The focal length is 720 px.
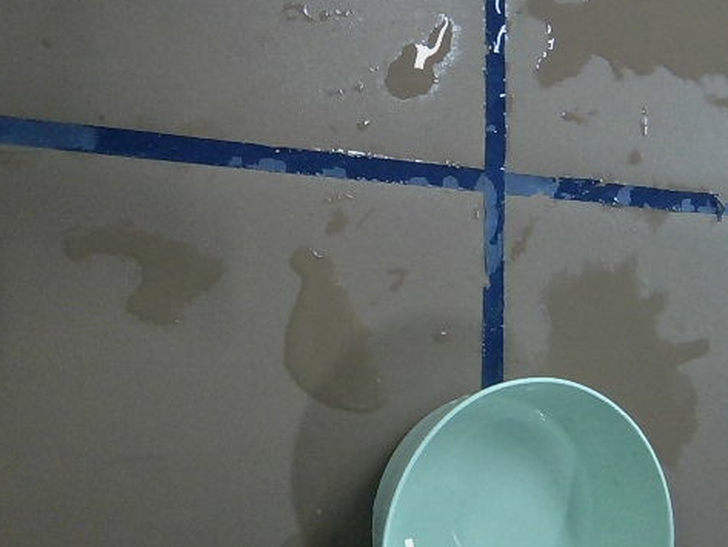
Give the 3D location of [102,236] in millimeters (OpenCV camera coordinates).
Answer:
(-93, -13, 261)

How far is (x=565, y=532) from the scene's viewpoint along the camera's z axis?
0.991 feet

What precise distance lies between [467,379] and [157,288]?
0.13 metres

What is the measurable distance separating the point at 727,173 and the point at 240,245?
0.798ft

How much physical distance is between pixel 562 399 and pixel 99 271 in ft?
0.59

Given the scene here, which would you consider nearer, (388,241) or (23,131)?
(23,131)

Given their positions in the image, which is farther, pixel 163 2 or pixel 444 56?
pixel 444 56

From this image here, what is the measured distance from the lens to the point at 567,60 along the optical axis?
323mm

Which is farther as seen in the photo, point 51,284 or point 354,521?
point 354,521

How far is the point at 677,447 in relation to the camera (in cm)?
33.1

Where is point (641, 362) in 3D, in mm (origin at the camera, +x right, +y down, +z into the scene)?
(128, 41, 327)

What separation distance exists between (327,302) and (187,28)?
118 millimetres

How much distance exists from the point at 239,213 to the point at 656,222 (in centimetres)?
19.5

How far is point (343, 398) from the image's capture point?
11.20 inches

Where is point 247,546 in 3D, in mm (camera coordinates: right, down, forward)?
(-43, 100, 271)

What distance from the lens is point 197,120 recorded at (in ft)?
0.89

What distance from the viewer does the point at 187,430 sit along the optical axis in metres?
0.27

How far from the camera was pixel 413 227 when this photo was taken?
296 millimetres

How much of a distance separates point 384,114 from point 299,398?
0.12 metres

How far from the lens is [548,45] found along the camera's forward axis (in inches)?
12.60

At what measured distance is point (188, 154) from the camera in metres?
0.27
